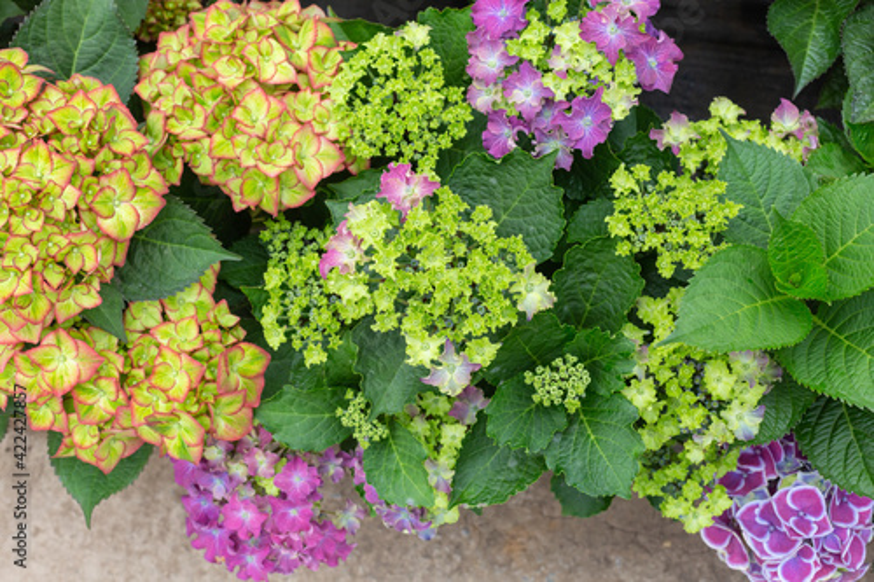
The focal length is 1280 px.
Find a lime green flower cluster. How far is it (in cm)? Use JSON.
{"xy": [691, 415], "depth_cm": 86.1}
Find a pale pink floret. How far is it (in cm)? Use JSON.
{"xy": [404, 187], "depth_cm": 80.2}
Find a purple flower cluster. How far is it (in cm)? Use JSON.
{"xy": [266, 507], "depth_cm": 95.2}
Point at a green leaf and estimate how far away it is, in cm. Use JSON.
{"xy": [738, 306], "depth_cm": 83.0}
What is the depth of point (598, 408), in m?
0.867
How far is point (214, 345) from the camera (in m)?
0.888
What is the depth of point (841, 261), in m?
0.848
